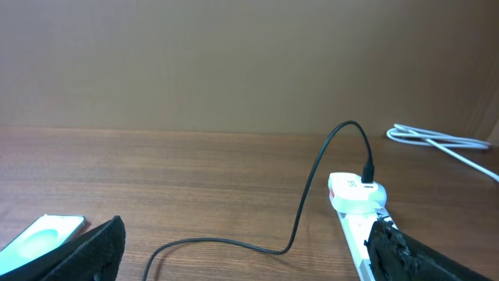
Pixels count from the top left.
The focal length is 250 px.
Centering the tool tip on the phone calls for a sideways translation of 25.6 cm left.
Depth-wise, along the approach, the phone lies in front of the fingers by 18.0 cm.
